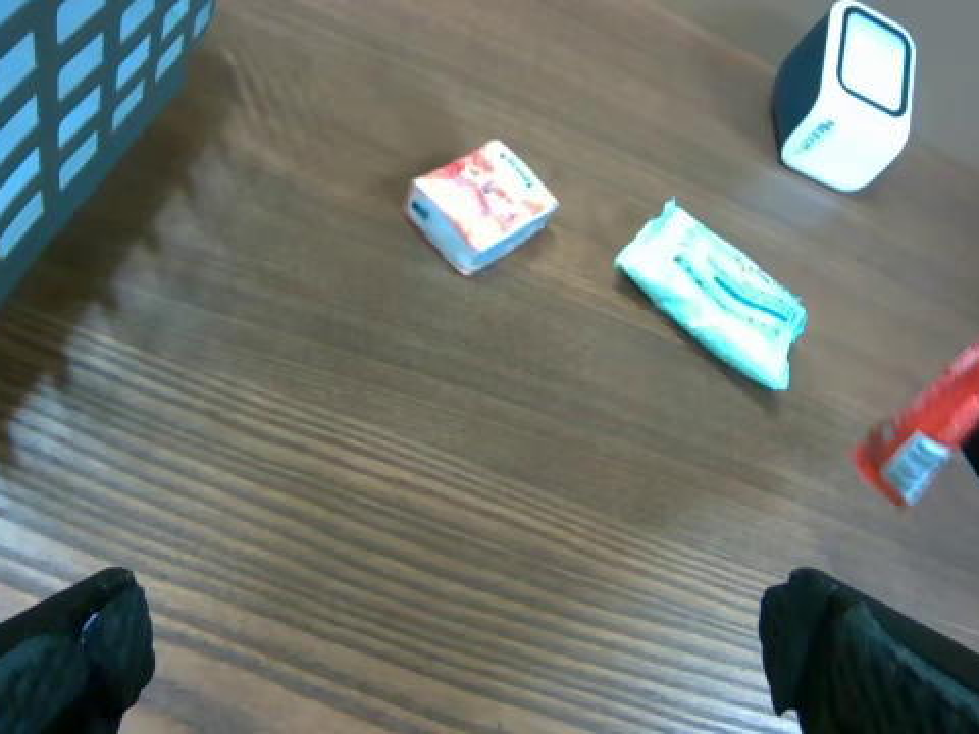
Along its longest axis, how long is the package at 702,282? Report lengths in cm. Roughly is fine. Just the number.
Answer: 11
